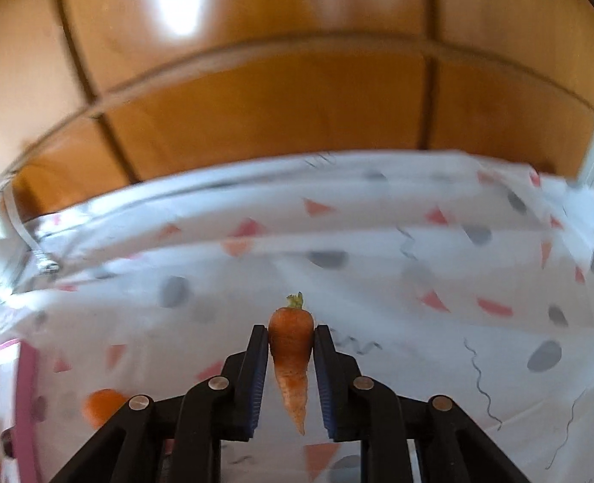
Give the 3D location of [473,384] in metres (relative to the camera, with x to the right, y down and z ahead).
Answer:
(0.128, 0.099, 0.136)

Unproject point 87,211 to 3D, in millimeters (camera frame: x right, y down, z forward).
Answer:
(-319, -54, 306)

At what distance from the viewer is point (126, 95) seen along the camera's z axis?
223 mm

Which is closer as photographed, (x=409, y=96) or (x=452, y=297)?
(x=452, y=297)

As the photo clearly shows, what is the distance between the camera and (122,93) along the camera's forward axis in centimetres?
22.1

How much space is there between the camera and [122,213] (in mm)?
293

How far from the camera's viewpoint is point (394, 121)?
262 millimetres

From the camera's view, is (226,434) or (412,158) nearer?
(226,434)

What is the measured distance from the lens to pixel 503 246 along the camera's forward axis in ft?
0.599

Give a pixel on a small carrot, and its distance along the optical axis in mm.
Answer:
(291,349), 111 mm

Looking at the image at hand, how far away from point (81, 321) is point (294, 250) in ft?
0.782

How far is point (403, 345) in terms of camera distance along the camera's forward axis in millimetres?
167

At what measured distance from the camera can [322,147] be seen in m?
0.291

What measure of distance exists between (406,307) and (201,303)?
16.4 centimetres

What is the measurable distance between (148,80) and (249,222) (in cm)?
20.4

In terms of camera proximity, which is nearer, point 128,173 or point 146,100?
point 146,100

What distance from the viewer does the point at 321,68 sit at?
0.222 m

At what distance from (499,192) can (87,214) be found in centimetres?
57.2
